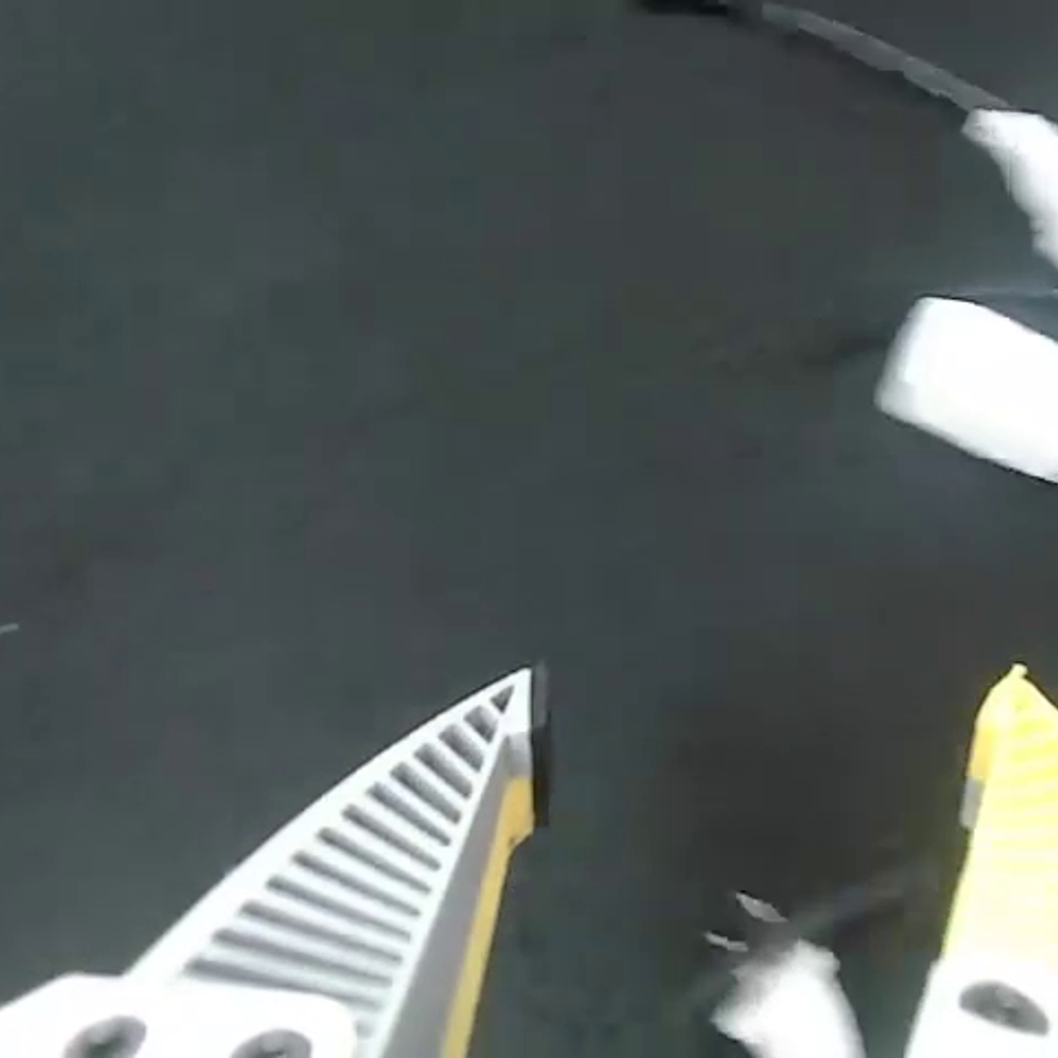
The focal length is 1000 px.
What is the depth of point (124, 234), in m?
0.246
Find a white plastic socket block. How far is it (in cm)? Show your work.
Location: (977, 380)
Edges: (994, 459), (1051, 339)
Size in pixels = sqrt((1051 - 994)**2 + (459 - 339)**2) = 133 px
Real size ~ 3.3 cm
Distance = focal length * real size / size in pixels = 1000 * 3.3 / 133 = 24.8 cm
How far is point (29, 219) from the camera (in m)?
0.243
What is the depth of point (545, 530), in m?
0.238
